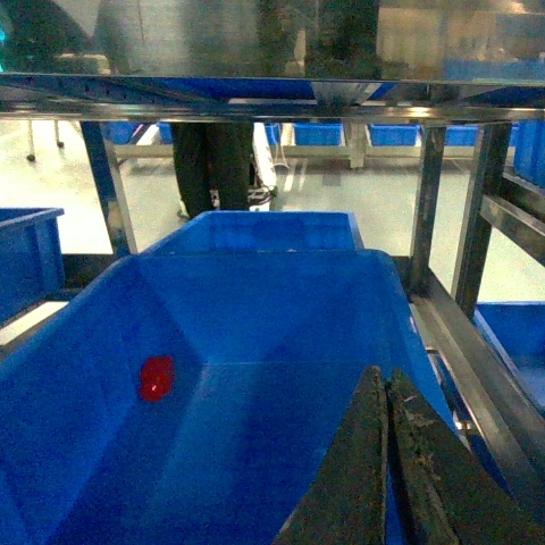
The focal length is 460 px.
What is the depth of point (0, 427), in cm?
32.7
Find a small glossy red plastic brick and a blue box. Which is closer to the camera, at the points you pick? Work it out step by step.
Small glossy red plastic brick: at (158, 369), depth ~ 56.1 cm
Blue box: at (16, 246), depth ~ 87.9 cm
Compare the depths: 56.1 < 87.9
Closer: small glossy red plastic brick
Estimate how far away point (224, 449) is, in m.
0.500
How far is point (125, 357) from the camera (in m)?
0.520
